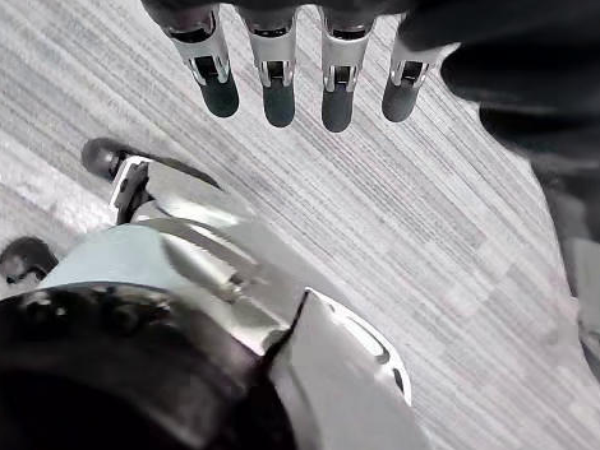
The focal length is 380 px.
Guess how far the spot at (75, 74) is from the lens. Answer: 52.4 cm
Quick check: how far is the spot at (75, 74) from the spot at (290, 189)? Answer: 32.2 cm
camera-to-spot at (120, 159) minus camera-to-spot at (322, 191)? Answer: -8.8 cm
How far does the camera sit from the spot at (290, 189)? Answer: 60.8 cm
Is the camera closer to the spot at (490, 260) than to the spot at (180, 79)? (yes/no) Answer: no
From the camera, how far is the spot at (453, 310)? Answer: 70.3 cm
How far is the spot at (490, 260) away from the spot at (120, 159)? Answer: 63.9 cm
